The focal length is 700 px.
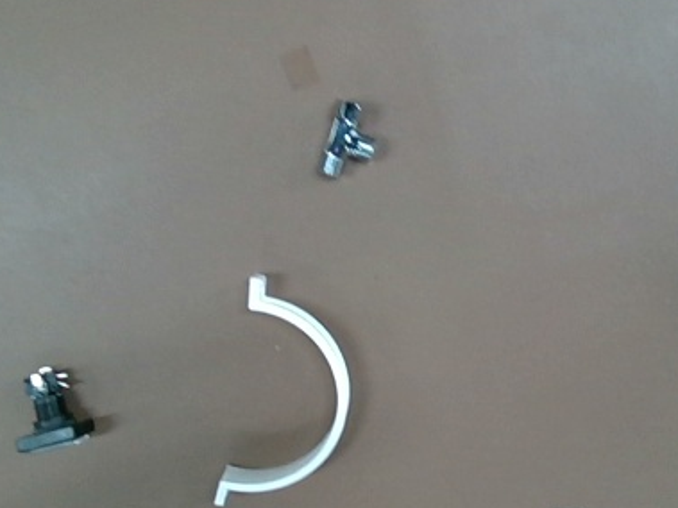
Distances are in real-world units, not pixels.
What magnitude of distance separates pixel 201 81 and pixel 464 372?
31.1 centimetres

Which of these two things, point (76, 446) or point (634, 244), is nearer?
point (634, 244)

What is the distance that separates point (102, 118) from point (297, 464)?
12.55 inches

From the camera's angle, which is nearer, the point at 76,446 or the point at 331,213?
the point at 331,213

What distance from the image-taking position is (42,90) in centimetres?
56.3

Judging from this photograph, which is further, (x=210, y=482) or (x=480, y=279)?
(x=210, y=482)

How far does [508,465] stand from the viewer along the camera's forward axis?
1.854 feet

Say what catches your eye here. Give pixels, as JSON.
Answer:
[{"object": "half ring", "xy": [342, 396]}]

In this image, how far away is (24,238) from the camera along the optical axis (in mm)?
580

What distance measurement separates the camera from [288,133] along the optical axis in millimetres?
549

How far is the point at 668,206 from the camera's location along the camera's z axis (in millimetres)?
527

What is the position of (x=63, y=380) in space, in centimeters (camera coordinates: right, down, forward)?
(-22.8, 10.5, 59.1)

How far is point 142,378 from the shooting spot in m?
0.585

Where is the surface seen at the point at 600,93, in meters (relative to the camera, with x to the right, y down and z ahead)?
(0.202, -0.124, 0.522)

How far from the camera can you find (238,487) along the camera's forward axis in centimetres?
57.4

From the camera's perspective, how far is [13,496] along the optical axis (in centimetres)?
61.0

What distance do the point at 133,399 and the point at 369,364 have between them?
199 mm

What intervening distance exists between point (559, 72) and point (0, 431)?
0.544m
